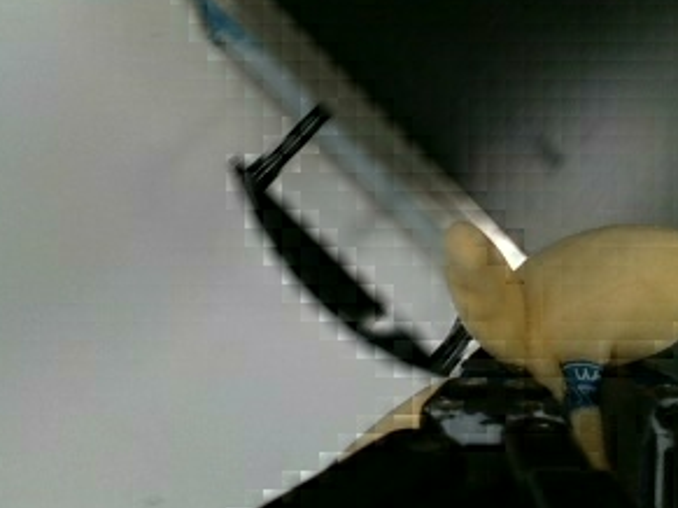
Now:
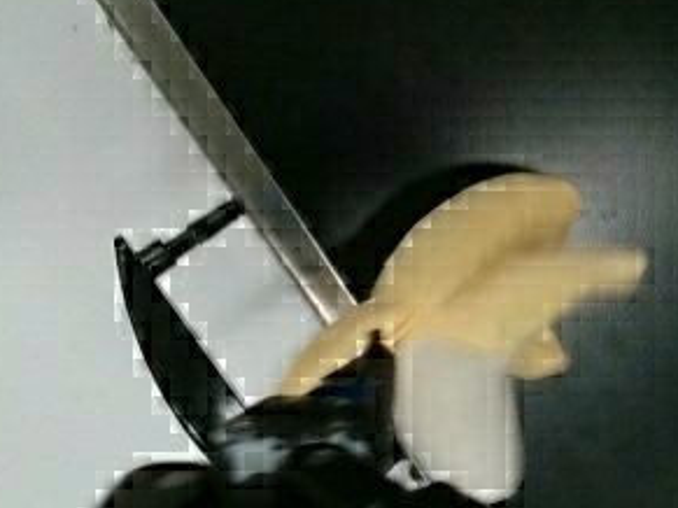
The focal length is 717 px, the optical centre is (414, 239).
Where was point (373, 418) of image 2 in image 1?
on the gripper
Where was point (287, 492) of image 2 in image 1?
on the gripper
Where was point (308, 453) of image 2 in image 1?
on the gripper
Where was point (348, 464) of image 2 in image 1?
on the gripper
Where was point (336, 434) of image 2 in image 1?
on the gripper
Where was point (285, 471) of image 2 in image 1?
on the gripper
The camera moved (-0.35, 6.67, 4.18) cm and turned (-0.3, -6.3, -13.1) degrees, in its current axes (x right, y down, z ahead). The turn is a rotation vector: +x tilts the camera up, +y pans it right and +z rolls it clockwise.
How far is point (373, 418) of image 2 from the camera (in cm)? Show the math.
Same point in image 1: it moves with the camera, so can't triangulate
Depth ≈ 12.0 cm
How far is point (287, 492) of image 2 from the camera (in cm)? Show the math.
Same point in image 1: it moves with the camera, so can't triangulate
Depth ≈ 10.3 cm
